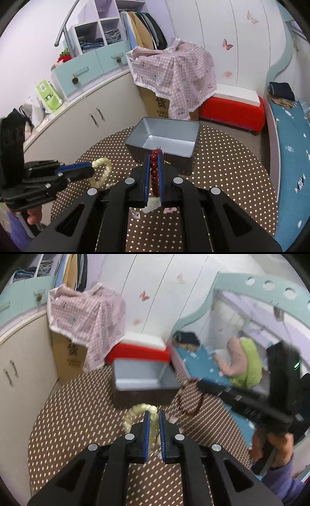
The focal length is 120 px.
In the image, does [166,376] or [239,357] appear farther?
[239,357]

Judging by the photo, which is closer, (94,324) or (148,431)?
(148,431)

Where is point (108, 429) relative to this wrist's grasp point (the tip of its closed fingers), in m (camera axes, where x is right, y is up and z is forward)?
(-0.092, -0.054, 0.078)

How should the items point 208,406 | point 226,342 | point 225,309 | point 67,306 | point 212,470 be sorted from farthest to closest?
point 226,342
point 225,309
point 67,306
point 208,406
point 212,470

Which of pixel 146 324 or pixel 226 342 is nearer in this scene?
pixel 146 324

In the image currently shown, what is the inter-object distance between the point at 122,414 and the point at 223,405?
1.141ft

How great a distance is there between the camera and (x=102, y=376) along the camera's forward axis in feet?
0.998

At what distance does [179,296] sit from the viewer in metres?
1.189

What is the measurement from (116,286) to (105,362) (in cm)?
94.3

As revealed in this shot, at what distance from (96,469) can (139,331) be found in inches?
63.87

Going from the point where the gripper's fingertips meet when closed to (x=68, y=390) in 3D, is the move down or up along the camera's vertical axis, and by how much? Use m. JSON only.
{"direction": "up", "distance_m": 0.020}

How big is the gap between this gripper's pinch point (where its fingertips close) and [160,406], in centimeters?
16.6

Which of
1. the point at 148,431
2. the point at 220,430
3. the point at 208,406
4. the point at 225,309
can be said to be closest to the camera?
the point at 148,431

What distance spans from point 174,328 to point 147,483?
1639mm

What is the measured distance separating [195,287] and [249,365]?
1.178 meters

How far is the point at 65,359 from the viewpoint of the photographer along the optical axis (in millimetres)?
800

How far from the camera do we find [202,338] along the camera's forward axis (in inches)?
64.50

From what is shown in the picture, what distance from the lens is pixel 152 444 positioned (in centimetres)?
12.1

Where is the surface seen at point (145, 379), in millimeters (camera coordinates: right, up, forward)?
(-27, 14, 345)

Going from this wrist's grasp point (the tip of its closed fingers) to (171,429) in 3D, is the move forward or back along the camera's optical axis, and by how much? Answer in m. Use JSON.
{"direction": "back", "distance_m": 0.039}

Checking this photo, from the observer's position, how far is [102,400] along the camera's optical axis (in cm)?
25.1

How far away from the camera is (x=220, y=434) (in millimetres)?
279

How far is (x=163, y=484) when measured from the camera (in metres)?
0.159

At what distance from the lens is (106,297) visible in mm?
735

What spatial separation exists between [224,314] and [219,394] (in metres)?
1.880

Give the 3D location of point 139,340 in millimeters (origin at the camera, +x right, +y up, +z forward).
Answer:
(-179, 494, 1294)

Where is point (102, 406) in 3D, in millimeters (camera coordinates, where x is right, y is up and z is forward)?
(-116, -49, 240)
